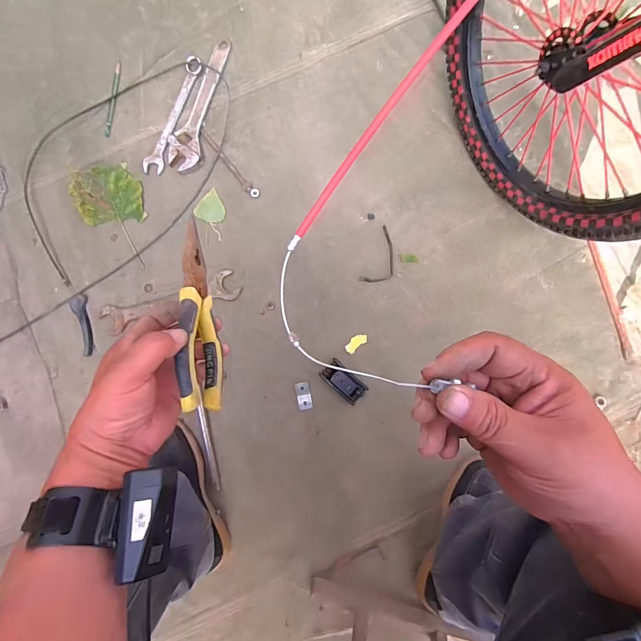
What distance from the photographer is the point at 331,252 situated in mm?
690

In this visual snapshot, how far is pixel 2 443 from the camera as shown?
678 mm

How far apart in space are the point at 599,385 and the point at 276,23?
3.085 feet

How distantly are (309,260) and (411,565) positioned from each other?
0.582 meters

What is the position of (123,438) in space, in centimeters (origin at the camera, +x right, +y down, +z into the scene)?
(-15.6, 9.3, 28.1)

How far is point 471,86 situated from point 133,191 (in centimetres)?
65.3

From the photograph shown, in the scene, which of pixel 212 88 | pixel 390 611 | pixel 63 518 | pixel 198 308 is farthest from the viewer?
pixel 212 88

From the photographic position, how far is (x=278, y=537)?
0.652m

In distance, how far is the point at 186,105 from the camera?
70.2 cm

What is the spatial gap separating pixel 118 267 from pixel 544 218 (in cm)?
78.4

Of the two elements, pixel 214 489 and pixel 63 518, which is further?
pixel 214 489

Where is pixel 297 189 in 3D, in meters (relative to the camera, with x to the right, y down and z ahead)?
(-0.045, -0.259, 0.700)

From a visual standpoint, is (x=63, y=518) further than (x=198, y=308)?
No

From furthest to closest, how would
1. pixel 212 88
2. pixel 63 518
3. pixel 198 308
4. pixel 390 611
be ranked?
pixel 212 88
pixel 390 611
pixel 198 308
pixel 63 518

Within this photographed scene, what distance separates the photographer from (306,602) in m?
0.640

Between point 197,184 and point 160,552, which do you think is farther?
point 197,184

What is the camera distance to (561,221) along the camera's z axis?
0.571m

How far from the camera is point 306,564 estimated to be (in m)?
0.647

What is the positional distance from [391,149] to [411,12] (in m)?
0.279

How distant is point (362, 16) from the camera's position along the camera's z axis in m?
0.710

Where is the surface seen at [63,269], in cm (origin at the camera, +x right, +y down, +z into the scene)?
(-49.2, -9.9, 68.2)

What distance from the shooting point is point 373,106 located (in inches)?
27.43

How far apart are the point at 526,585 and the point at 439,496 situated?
0.328m
